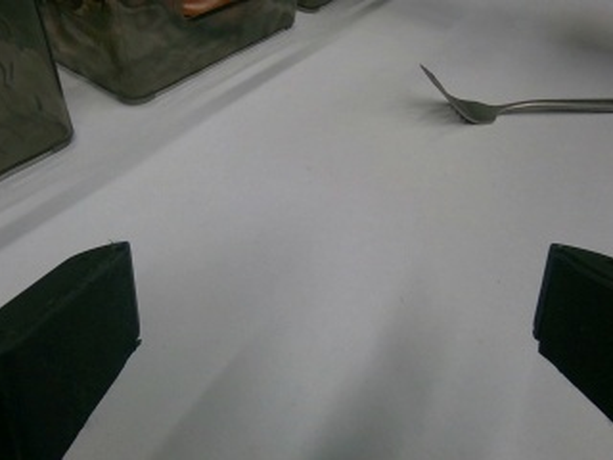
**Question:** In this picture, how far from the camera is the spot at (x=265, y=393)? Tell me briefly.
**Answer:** It's 5.0 in away.

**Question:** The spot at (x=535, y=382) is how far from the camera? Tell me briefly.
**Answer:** About 5.7 in from the camera.

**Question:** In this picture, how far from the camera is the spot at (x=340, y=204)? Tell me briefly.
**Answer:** The depth is 7.3 in.

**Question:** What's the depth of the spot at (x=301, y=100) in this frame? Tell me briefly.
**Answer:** Depth: 9.2 in.

